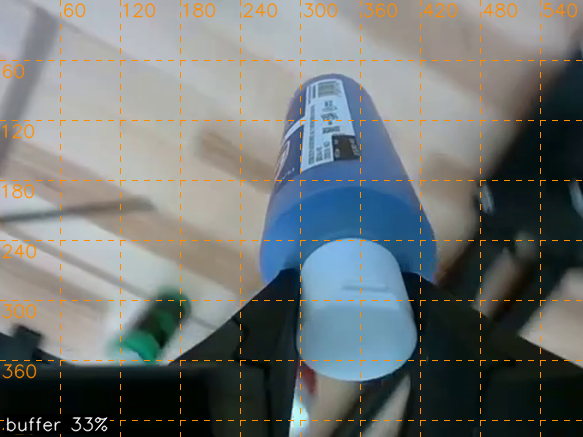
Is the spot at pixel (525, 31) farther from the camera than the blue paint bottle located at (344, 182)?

yes

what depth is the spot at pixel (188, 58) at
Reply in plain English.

About 10.9 inches.

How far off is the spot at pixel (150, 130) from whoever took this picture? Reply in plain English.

11.7 inches or so.

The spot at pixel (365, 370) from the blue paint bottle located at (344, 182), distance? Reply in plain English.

The distance is about 1.8 inches.

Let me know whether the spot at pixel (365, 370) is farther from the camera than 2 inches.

yes

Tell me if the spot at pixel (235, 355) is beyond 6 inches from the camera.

no

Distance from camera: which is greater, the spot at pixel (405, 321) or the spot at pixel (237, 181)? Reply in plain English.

Looks like the spot at pixel (237, 181).

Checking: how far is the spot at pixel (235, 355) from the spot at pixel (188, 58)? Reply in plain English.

My estimate is 10.3 inches.

